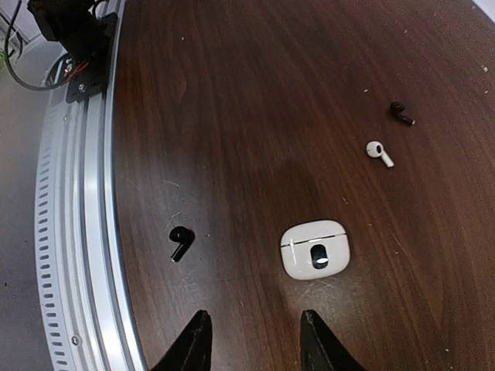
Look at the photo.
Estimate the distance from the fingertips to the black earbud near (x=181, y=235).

Approximately 14.4 centimetres.

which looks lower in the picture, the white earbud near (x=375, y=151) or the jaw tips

The jaw tips.

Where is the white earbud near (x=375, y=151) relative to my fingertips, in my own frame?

Right: 11.3 centimetres / up: 2.5 centimetres / forward: 15.4 centimetres.

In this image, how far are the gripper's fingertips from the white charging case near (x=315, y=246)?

Approximately 10.7 centimetres.

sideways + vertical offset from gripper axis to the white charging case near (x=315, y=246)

Right: 4.6 centimetres / down: 3.1 centimetres.

